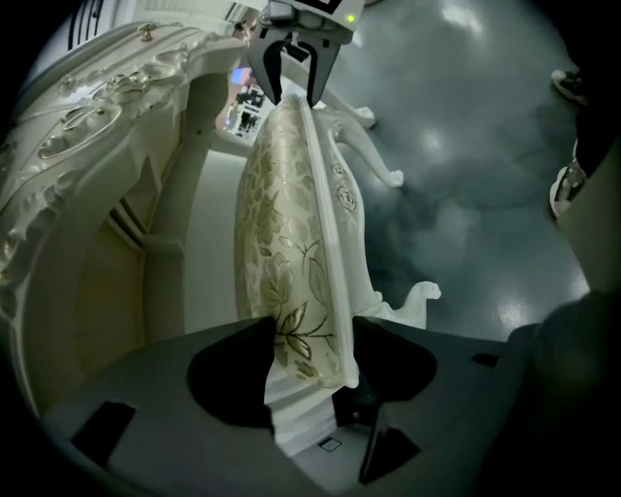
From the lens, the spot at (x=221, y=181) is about 47.0 cm away.
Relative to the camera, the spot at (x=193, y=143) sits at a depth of 33.4 cm.
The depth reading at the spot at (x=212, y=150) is 44.3 cm.
